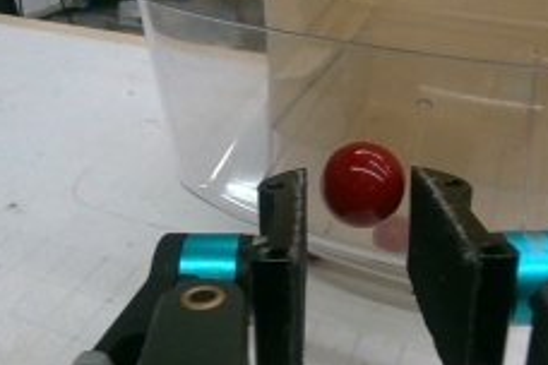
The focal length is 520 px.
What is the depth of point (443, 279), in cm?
8.9
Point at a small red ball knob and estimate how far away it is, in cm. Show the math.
Location: (364, 183)
Opposite edges: (364, 142), (364, 226)
Apparent size = 226 - 142 = 84 px
Physical size ≈ 2.0 cm
Depth = focal length * physical size / apparent size = 520 * 2.0 / 84 = 12.4 cm
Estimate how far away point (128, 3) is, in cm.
236.1
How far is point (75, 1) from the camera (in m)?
2.410
